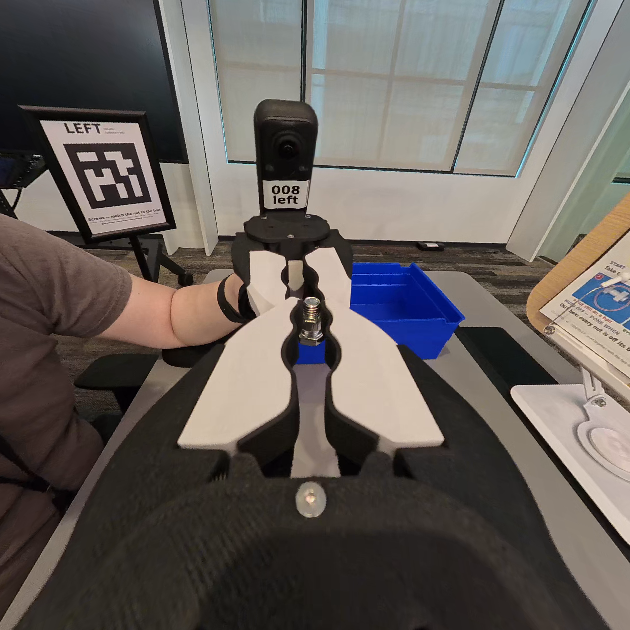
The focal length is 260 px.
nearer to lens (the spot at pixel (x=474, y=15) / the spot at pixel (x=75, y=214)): spot at pixel (x=75, y=214)
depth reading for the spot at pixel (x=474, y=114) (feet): 8
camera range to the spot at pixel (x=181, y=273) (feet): 6
